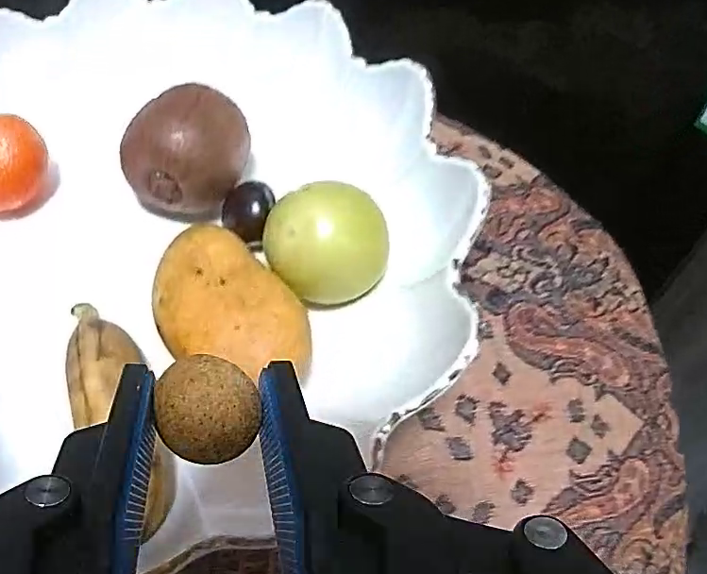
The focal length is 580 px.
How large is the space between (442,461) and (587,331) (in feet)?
0.31

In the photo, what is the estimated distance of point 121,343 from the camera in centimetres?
19.8

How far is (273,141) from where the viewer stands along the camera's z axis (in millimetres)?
276

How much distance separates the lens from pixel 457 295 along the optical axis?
7.47 inches

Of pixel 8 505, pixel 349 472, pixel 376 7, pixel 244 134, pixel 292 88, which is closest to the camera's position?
pixel 8 505

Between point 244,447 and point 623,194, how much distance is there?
13.04 inches

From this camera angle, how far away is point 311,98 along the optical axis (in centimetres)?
26.9

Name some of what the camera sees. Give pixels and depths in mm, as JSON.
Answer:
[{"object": "green fruit", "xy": [327, 243], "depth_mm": 210}, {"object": "small mandarin", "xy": [2, 163], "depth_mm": 220}, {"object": "small brown round fruit", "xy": [206, 409], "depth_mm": 106}, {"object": "brown kiwi", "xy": [186, 145], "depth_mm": 224}, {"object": "patterned cloth", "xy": [556, 350], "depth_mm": 253}, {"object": "dark grape", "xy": [249, 207], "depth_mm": 235}]

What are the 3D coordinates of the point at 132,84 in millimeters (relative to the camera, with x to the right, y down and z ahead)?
(-113, -106, 276)

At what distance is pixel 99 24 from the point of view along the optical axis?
0.26m

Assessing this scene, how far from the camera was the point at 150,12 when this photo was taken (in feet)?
0.87

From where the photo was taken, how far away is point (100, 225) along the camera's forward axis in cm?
24.9

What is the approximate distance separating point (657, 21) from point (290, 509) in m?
0.31

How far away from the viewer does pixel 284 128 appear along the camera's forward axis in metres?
0.28

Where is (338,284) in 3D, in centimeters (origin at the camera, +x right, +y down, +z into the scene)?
(-0.6, -0.1, 21.6)

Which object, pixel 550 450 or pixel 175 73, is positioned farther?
pixel 175 73

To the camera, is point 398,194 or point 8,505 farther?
point 398,194

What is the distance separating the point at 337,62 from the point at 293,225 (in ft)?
0.31
